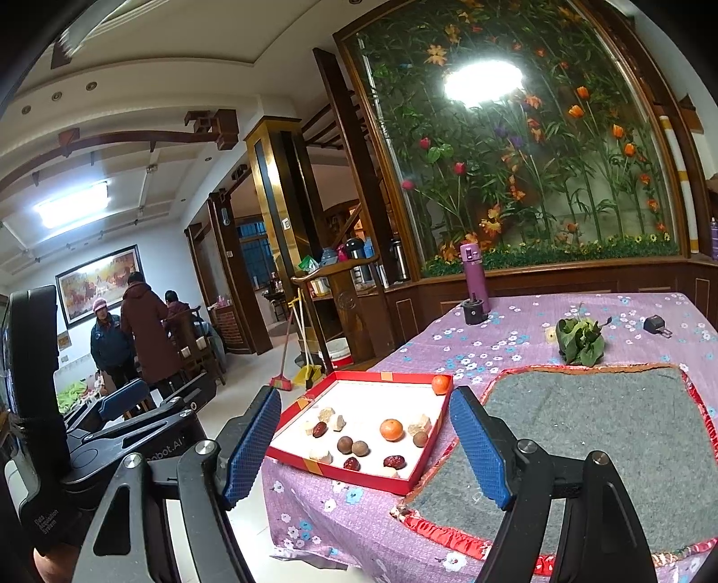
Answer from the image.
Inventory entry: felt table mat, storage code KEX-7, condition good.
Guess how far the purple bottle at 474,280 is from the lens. 80.1 centimetres.
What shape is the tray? Rectangular, with a raised rim
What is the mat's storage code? The mat's storage code is KEX-7.
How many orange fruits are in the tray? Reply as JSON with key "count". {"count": 2}
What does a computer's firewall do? It monitors network traffic and blocks connections that its rules don't allow.
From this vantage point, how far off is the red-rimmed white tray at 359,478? 29.6 centimetres.
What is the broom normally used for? It is used for sweeping dirt off the floor.
